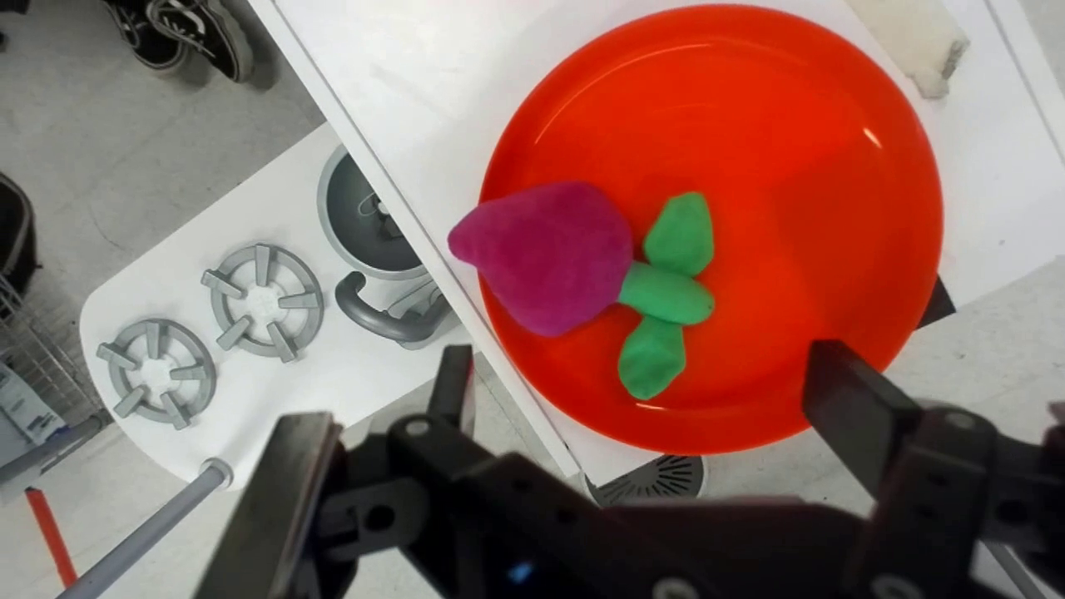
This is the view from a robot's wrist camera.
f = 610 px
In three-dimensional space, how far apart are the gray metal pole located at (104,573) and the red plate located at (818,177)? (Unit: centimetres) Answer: 70.4
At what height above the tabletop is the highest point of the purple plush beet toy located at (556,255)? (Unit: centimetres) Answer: 4.5
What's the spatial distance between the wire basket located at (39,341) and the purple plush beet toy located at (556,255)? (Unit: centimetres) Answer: 131.7
